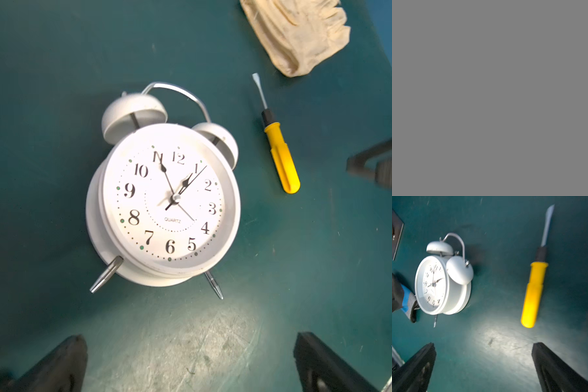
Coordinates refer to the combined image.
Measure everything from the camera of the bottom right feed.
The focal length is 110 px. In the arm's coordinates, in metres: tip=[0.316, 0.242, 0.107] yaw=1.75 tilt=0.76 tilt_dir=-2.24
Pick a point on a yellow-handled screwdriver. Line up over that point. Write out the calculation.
Yellow-handled screwdriver: pixel (533, 294)
Where the gripper would land: (513, 328)
Error right in the image ≈ 0.033 m
Error up in the image ≈ 0.048 m
Image right, in the arm's axes = (cos(yaw), sin(yaw)) = (cos(1.75), sin(1.75)) = (-0.178, 0.984)
Image up, in the arm's axes = (-sin(yaw), cos(yaw)) = (-0.984, -0.178)
Move = error right × image right + error up × image up = 0.033 × (-0.178, 0.984) + 0.048 × (-0.984, -0.178) = (-0.053, 0.024) m
New position = tip + move = (0.316, 0.242) + (-0.053, 0.024) = (0.263, 0.266) m
Distance to move = √((-0.053)² + 0.024²) = 0.058 m
Already lined up (within 0.02 m)? 0.058 ≥ 0.02, so no
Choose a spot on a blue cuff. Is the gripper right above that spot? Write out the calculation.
Blue cuff: pixel (406, 297)
Where the gripper would land: (513, 328)
Error right in the image ≈ -0.328 m
Error up in the image ≈ 0.042 m
Image right, in the arm's axes = (cos(yaw), sin(yaw)) = (cos(1.75), sin(1.75)) = (-0.178, 0.984)
Image up, in the arm's axes = (-sin(yaw), cos(yaw)) = (-0.984, -0.178)
Move = error right × image right + error up × image up = -0.328 × (-0.178, 0.984) + 0.042 × (-0.984, -0.178) = (0.017, -0.330) m
New position = tip + move = (0.316, 0.242) + (0.017, -0.330) = (0.333, -0.088) m
Distance to move = √(0.017² + (-0.330)²) = 0.330 m
Lined up (within 0.02 m)? 0.330 ≥ 0.02, so no
